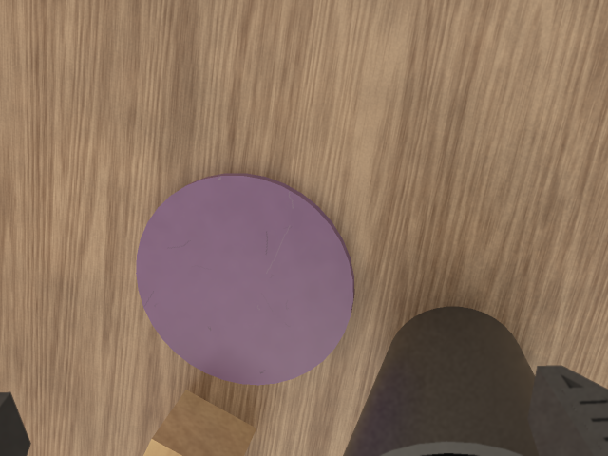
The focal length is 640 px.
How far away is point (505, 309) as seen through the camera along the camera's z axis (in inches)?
8.99

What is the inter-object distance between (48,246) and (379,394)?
0.498 ft

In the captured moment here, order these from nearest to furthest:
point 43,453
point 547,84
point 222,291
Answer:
1. point 547,84
2. point 222,291
3. point 43,453

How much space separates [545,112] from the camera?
0.674 ft

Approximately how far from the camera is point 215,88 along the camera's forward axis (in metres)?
0.23

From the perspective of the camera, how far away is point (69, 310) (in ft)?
0.88

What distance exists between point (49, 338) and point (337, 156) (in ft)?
0.49

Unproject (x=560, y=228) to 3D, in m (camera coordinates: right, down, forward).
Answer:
(0.087, 0.000, 0.216)

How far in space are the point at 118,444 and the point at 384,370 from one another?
142mm

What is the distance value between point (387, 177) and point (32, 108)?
0.446ft

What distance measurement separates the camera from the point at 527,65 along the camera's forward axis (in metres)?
0.20

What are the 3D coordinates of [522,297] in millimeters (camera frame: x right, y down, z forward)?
(78, 25, 226)

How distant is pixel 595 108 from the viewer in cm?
20.2

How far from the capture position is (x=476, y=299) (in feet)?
0.75

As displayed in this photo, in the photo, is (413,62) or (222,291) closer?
(413,62)

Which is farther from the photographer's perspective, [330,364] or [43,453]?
[43,453]

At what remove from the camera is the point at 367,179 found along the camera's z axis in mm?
224
